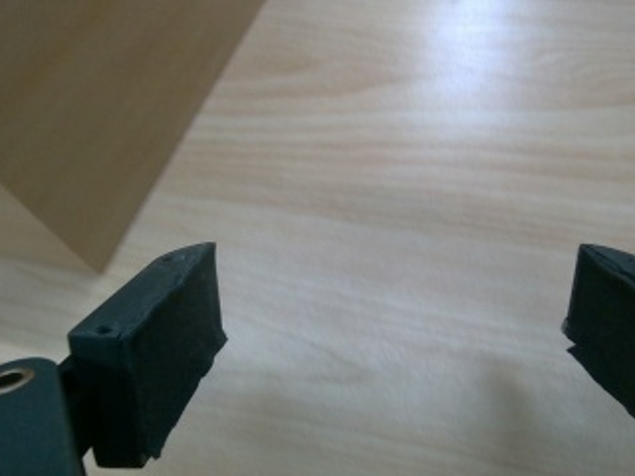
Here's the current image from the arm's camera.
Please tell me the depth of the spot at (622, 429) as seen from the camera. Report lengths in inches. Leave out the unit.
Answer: 4.1
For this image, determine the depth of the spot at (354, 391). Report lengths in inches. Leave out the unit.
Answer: 4.6
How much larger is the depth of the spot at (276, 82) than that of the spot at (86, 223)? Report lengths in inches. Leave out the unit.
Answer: 2.1
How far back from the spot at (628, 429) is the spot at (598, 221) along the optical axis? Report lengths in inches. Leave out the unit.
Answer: 1.3
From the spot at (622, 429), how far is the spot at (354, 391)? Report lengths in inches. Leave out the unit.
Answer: 2.8
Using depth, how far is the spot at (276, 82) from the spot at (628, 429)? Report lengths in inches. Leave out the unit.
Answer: 6.8
